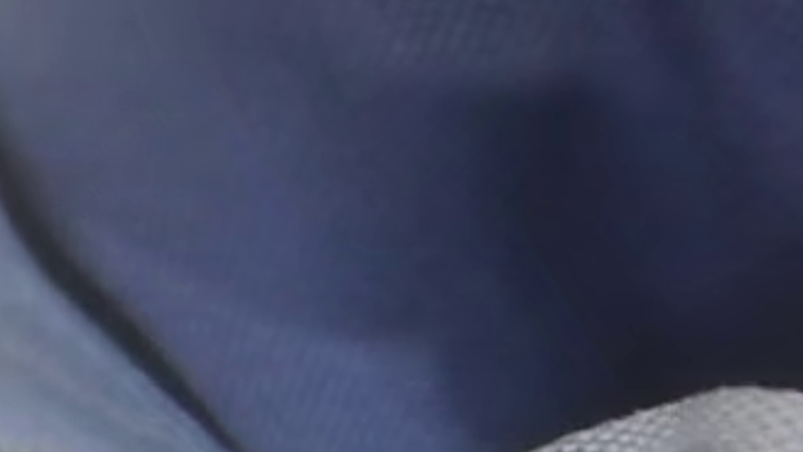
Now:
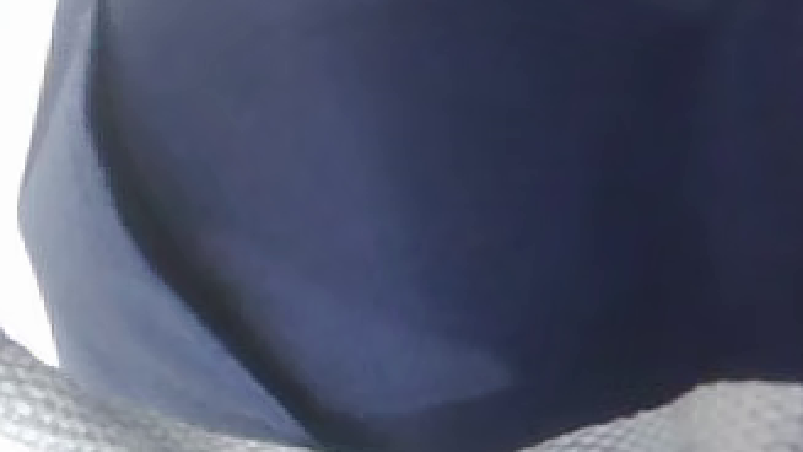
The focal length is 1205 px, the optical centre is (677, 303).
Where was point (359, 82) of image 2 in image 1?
out of view
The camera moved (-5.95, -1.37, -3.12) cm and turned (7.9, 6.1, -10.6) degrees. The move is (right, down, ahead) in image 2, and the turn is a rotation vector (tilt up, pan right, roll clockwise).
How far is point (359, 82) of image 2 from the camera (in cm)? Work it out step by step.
Same point in image 1: out of view, so can't triangulate
Depth ≈ 13.2 cm
